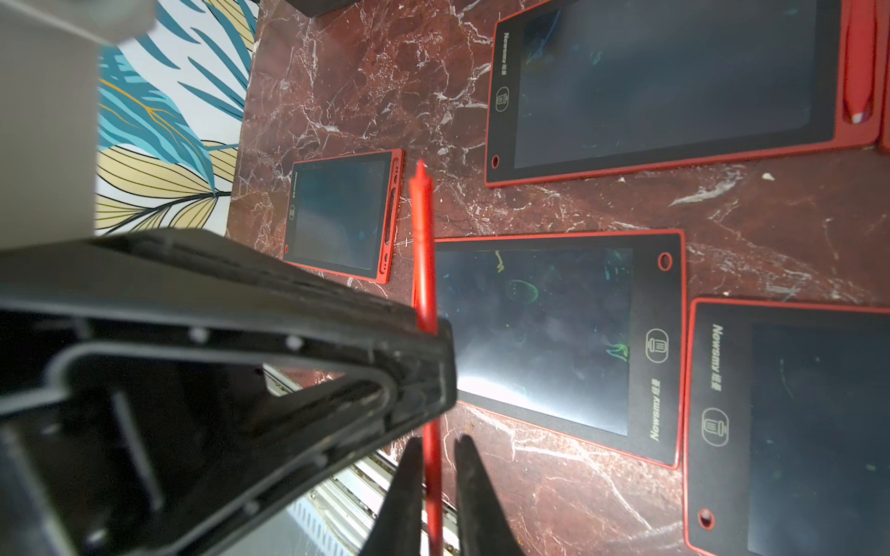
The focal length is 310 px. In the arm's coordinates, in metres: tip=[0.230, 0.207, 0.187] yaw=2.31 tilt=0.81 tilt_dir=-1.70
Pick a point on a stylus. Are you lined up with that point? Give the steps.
Stylus: at (423, 249)
Going straight down, the gripper lands at: (567, 372)
Error right in the picture: about 0.017 m, ignoring height (the point only appears left of the landing spot because of the viewpoint)
Error up in the picture: about 0.051 m
Picture right, in the arm's axes = (cos(yaw), sin(yaw)) = (cos(2.31), sin(2.31)) = (-0.674, 0.739)
Picture up, in the arm's axes = (-sin(yaw), cos(yaw)) = (-0.739, -0.674)
Move = error right * picture right + error up * picture up = 0.017 * (-0.674, 0.739) + 0.051 * (-0.739, -0.674) = (-0.049, -0.022) m
Target = tip + move = (0.230, 0.207) + (-0.049, -0.022) = (0.181, 0.185) m
Length of the move = sqrt((-0.049)^2 + (-0.022)^2) = 0.054 m
Lined up (within 0.02 m)? 0.054 >= 0.02, so no
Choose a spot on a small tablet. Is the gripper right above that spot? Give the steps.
Small tablet: at (337, 217)
Going straight down, the gripper lands at: (567, 372)
Error right in the picture: about -0.275 m
Error up in the picture: about 0.157 m
Picture right, in the arm's axes = (cos(yaw), sin(yaw)) = (cos(2.31), sin(2.31)) = (-0.674, 0.739)
Picture up, in the arm's axes = (-sin(yaw), cos(yaw)) = (-0.739, -0.674)
Move = error right * picture right + error up * picture up = -0.275 * (-0.674, 0.739) + 0.157 * (-0.739, -0.674) = (0.069, -0.309) m
Target = tip + move = (0.230, 0.207) + (0.069, -0.309) = (0.299, -0.102) m
Length of the move = sqrt(0.069^2 + (-0.309)^2) = 0.317 m
Lined up (within 0.02 m)? 0.317 >= 0.02, so no
